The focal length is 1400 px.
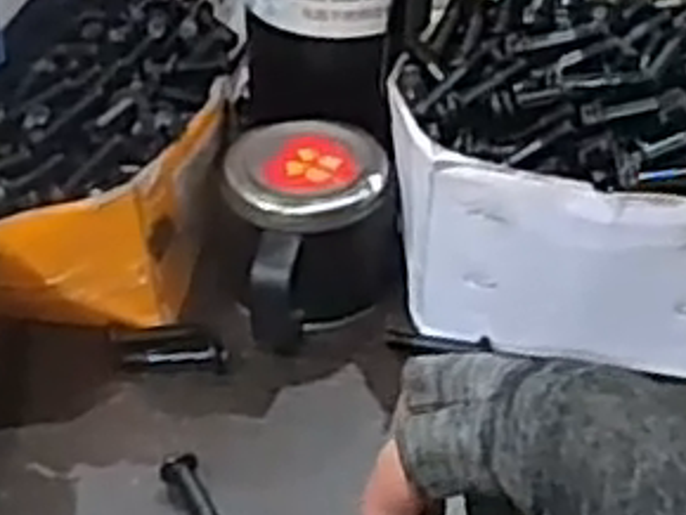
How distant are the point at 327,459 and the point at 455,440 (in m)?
0.096

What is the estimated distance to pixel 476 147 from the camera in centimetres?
49.3

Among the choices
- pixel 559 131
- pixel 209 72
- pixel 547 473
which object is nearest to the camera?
pixel 547 473

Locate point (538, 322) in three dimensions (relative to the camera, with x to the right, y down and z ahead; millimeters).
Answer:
(69, 23, 500)

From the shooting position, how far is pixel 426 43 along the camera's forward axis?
52.9cm

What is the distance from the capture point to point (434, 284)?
0.512 m

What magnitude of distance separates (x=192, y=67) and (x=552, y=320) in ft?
0.549

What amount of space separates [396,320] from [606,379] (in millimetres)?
150

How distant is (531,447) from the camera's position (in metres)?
0.377

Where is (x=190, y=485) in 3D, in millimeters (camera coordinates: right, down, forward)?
(-50, 74, 461)

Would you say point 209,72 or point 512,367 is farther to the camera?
point 209,72

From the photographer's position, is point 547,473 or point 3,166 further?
point 3,166

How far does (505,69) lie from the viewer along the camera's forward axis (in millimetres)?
503

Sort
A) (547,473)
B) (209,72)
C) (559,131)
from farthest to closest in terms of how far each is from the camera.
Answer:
1. (209,72)
2. (559,131)
3. (547,473)

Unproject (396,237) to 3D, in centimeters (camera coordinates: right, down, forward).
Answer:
(2.0, -0.8, 53.0)

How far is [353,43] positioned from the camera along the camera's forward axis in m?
0.552

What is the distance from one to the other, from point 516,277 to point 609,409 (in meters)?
0.117

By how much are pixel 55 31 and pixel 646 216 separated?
231mm

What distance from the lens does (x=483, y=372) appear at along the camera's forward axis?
417 mm

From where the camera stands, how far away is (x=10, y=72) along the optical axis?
51.6 centimetres

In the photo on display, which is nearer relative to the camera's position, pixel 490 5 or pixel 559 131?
pixel 559 131

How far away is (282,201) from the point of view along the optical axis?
1.665 ft
